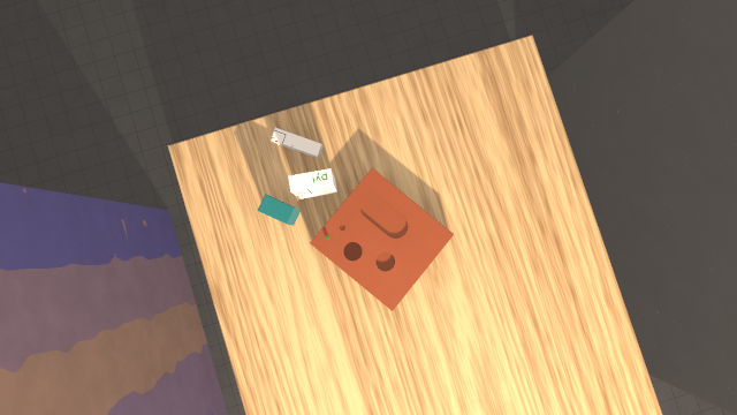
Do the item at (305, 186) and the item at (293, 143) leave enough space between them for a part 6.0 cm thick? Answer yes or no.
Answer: no
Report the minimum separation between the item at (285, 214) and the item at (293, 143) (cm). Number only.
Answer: 8.0
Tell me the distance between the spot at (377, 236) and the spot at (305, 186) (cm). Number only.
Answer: 13.9
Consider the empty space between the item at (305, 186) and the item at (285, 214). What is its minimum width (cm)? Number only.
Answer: 1.6
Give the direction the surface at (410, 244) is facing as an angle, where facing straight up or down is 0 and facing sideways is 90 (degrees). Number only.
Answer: 0
